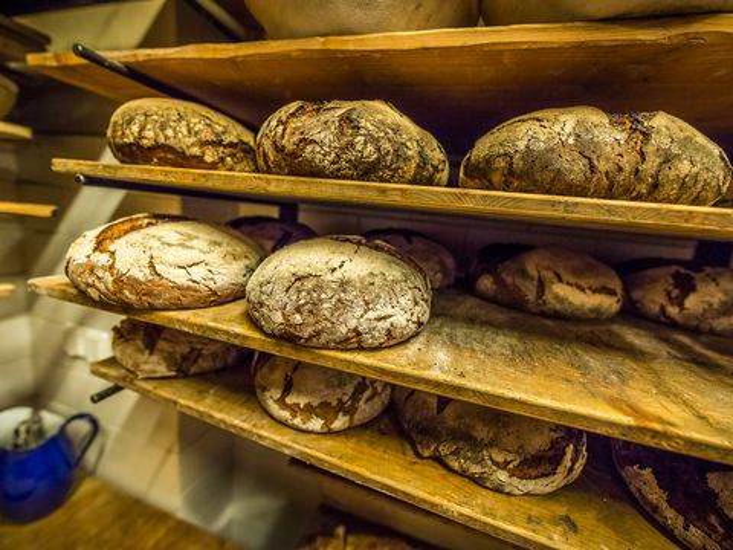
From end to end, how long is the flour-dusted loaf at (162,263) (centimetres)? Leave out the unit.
25.0
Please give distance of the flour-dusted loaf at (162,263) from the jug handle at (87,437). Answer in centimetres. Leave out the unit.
65.3
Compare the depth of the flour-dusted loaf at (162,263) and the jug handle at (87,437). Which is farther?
jug handle
